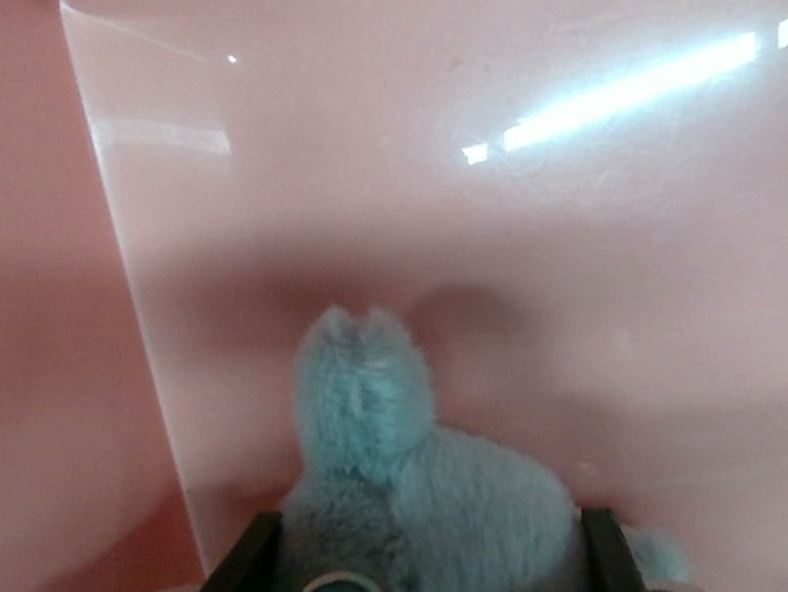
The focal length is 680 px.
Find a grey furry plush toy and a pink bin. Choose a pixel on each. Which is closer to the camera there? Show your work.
Grey furry plush toy: pixel (421, 498), depth ≈ 13.5 cm
Pink bin: pixel (650, 218), depth ≈ 16.9 cm
Compare the depths: 13.5 < 16.9
Closer: grey furry plush toy
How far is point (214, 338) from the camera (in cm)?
17.9
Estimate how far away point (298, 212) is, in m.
0.172
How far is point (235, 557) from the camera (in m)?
0.133
